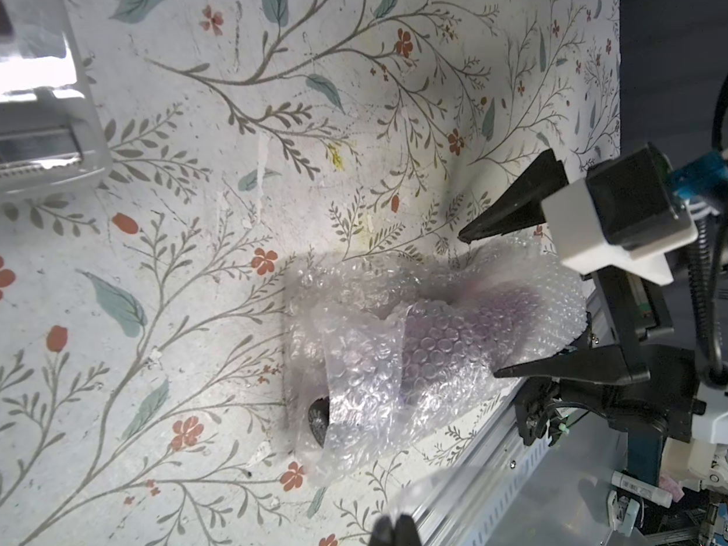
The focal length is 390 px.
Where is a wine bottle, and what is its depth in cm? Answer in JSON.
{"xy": [315, 415], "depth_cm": 20.1}
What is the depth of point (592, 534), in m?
0.728
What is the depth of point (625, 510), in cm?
76.2
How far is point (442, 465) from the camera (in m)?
0.349
